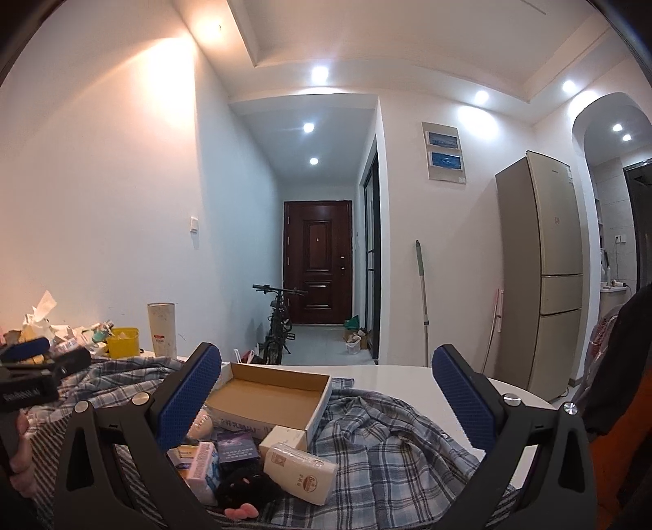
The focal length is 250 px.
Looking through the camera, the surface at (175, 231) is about 1.21m away.
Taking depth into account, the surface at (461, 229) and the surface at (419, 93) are 1.22m apart.
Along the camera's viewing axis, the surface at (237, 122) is 1.93m out.
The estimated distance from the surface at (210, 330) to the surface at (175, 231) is 0.78m.
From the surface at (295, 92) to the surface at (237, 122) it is 0.64m.
